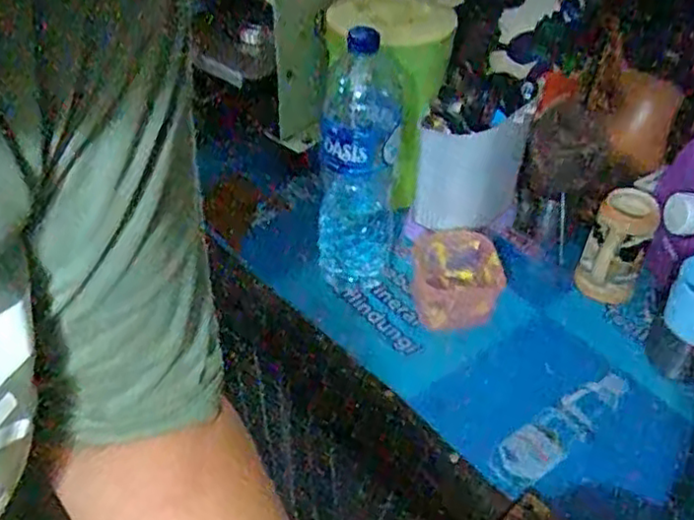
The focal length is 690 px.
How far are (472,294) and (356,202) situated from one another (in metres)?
0.179

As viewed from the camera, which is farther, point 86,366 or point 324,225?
point 324,225

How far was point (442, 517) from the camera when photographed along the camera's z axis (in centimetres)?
66.3

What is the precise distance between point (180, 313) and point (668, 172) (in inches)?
28.58

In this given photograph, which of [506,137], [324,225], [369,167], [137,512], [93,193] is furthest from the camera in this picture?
[506,137]

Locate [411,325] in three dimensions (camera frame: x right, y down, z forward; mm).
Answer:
(77, 78, 824)

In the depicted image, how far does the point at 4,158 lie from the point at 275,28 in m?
0.748

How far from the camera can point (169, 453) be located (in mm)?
346

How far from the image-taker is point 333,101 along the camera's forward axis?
0.713m

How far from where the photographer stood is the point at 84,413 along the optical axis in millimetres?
327

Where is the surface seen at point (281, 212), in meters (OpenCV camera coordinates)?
(-0.081, -0.059, 0.860)

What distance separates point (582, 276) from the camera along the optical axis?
889 mm

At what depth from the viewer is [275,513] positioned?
357 millimetres

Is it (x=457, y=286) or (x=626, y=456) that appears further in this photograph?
(x=457, y=286)

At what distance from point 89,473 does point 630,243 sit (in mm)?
659

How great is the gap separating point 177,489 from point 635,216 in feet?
2.157

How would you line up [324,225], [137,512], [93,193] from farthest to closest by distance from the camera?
[324,225] > [137,512] > [93,193]

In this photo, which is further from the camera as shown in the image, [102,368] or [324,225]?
[324,225]

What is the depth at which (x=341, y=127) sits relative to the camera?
2.366 ft

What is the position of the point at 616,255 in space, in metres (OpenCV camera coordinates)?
(0.323, -0.005, 0.830)

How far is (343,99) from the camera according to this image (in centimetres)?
70.9

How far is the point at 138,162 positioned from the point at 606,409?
630 mm

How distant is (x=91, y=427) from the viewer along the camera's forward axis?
1.097 ft
